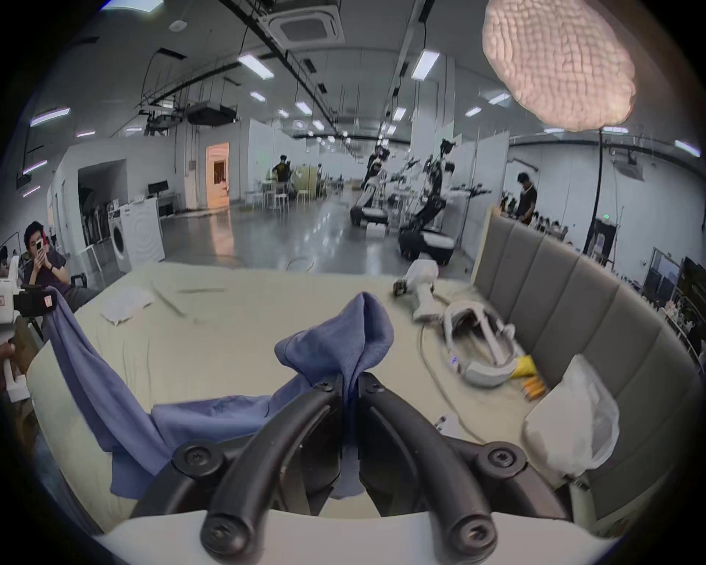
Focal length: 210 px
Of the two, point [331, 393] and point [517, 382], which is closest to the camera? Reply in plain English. It looks like point [331, 393] is nearer.
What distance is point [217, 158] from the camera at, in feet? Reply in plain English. It's roughly 17.1 ft from the lens.
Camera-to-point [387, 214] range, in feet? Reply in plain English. Somewhere near 12.1 ft.
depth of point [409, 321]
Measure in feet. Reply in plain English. Roughly 2.2 ft from the viewpoint.
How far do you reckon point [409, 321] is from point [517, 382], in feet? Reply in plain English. About 1.3 ft.
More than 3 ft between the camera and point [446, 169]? yes
